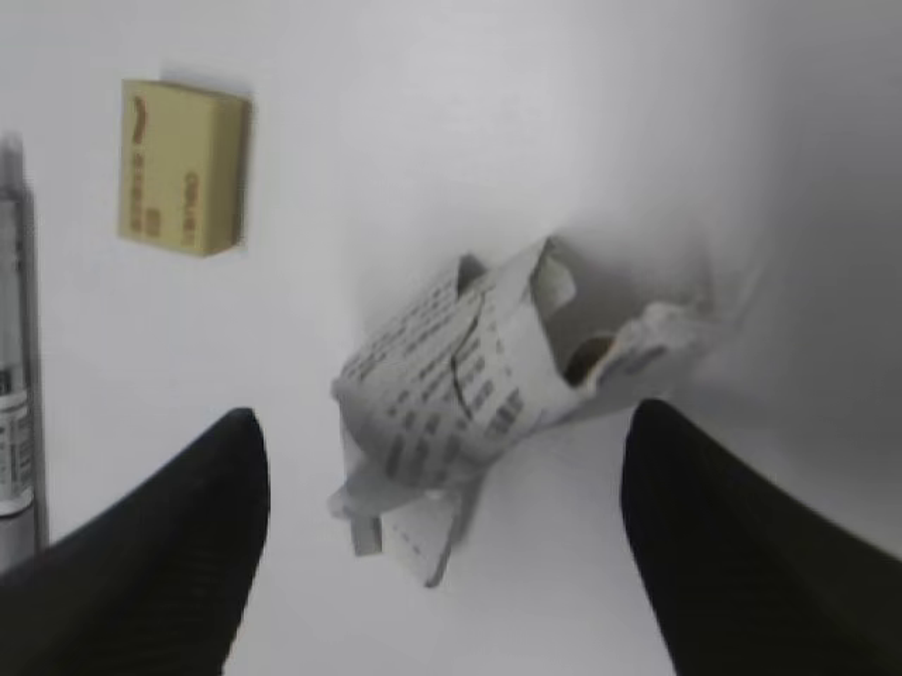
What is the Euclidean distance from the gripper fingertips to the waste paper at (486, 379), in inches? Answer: Approximately 1.0 inches.
